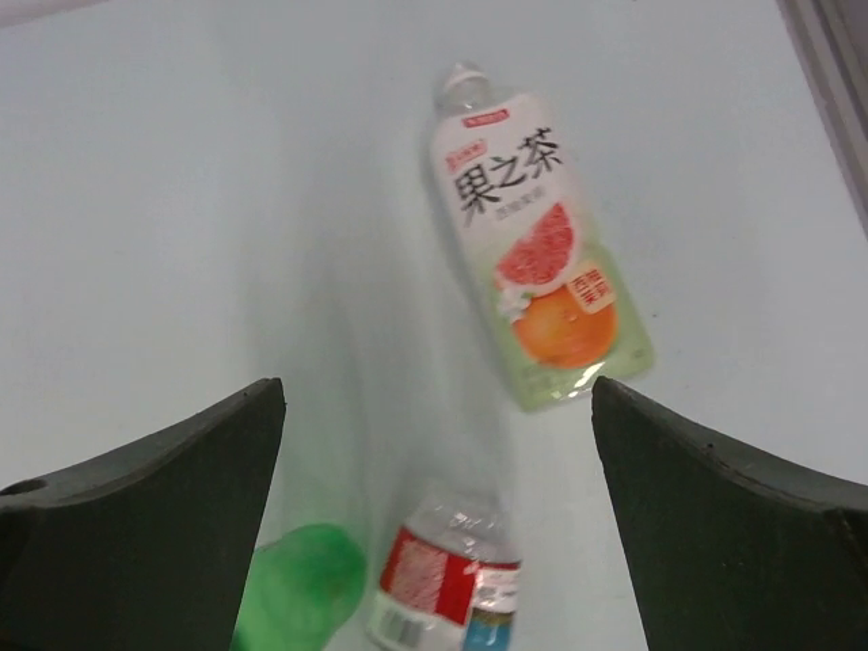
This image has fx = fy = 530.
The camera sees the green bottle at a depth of 26.9 cm.
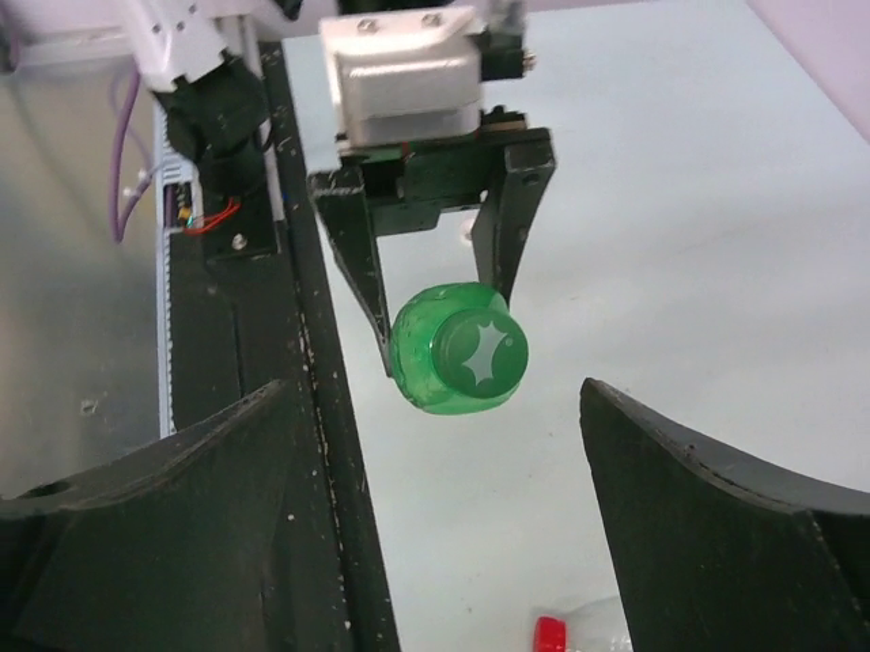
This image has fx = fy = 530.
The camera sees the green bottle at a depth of 16.9 cm.
